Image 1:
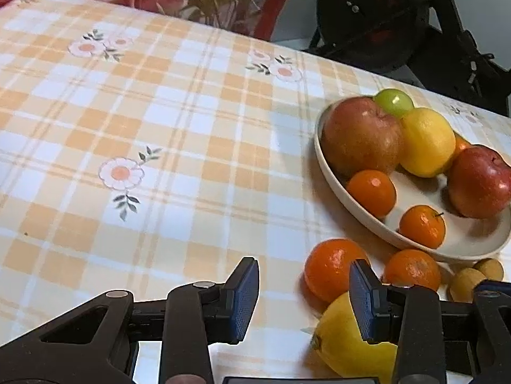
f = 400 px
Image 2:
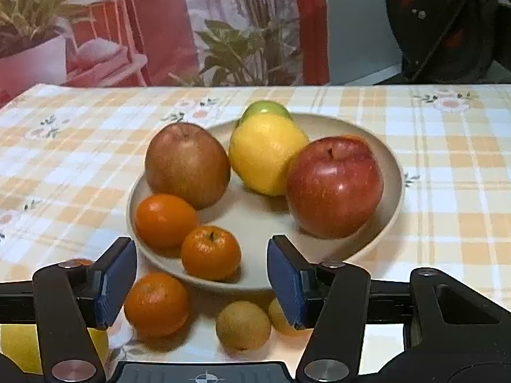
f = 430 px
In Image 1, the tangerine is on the right.
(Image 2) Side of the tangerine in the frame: left.
